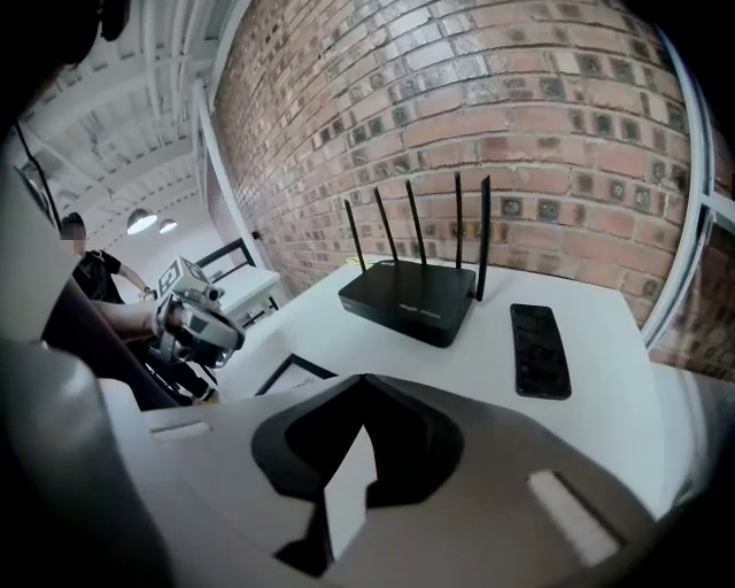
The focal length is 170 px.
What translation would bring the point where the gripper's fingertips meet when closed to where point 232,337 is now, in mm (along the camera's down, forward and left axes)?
(10, 84, 167)

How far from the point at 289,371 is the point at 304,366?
0.100 feet

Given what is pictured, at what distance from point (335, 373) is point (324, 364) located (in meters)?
0.032

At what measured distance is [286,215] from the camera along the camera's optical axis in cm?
94.9

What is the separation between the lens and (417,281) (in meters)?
0.335

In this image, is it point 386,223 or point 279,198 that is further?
point 279,198

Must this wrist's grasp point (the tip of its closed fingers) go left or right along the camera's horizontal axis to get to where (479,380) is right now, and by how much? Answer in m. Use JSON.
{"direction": "right", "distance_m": 0.155}

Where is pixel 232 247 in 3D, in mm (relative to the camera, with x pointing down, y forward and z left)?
(-383, 1337, 1217)

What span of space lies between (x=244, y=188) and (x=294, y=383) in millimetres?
1696

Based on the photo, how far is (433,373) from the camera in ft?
0.713

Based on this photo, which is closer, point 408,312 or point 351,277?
point 408,312

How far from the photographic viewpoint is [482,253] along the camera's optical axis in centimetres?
23.9

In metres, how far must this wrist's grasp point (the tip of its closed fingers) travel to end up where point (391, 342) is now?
0.190

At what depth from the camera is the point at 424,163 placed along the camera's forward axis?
362 millimetres

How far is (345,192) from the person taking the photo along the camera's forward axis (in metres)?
0.577

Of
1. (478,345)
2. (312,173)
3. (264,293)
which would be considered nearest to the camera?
(478,345)

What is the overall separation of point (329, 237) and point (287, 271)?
33.91 inches

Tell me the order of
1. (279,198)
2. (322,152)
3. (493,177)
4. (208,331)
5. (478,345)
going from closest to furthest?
(208,331) → (478,345) → (493,177) → (322,152) → (279,198)

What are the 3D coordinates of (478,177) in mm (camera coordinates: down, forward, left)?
(-247, 304, -249)

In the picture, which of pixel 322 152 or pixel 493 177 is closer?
pixel 493 177

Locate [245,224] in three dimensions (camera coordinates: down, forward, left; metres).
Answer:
(-0.549, 1.247, 1.019)

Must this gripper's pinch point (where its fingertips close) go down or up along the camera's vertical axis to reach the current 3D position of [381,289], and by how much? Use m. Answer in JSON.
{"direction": "up", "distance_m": 0.052}

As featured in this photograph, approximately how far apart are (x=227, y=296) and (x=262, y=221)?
0.825 m

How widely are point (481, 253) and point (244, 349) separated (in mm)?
536

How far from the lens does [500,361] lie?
0.645 ft

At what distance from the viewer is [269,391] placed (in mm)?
244

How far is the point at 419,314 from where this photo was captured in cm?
26.0
